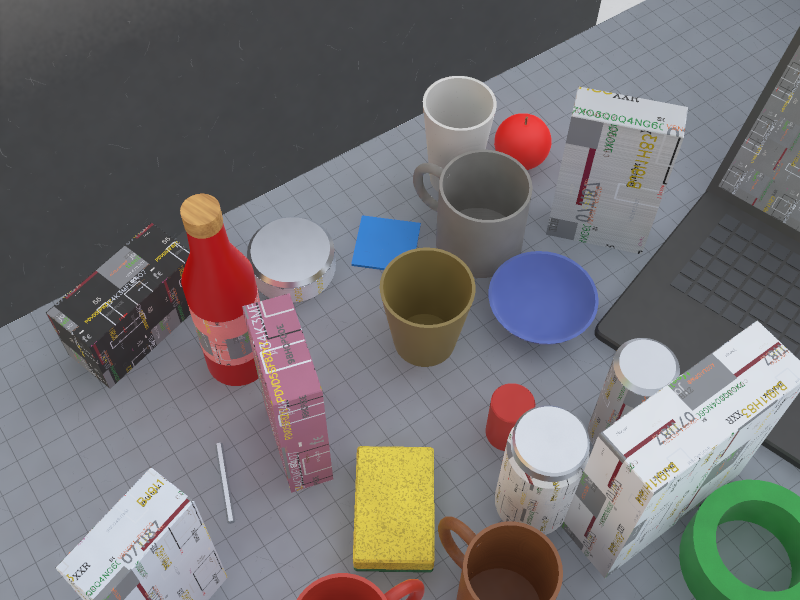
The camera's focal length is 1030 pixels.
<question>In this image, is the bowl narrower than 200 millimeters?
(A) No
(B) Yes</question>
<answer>B</answer>
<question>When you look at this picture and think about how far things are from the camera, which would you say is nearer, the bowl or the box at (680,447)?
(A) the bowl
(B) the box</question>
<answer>B</answer>
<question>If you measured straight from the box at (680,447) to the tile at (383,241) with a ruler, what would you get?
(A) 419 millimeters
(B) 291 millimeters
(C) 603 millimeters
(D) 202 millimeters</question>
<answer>A</answer>
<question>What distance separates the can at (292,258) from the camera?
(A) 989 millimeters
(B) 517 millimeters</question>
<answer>A</answer>
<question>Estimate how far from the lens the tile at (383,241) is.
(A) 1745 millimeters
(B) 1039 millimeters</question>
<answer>B</answer>
